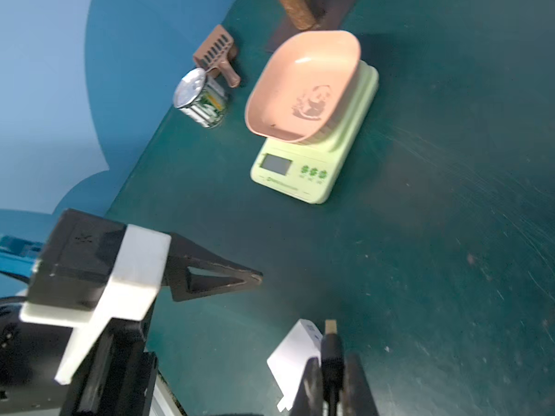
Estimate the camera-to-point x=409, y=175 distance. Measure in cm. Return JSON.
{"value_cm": 32}
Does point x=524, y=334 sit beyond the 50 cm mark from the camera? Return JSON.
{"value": false}
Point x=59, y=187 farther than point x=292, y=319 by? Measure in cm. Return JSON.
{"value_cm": 37}
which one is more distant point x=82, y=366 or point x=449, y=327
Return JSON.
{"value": "point x=449, y=327"}
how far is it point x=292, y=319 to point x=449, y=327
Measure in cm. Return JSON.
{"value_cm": 16}
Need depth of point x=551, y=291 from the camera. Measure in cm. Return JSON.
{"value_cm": 21}
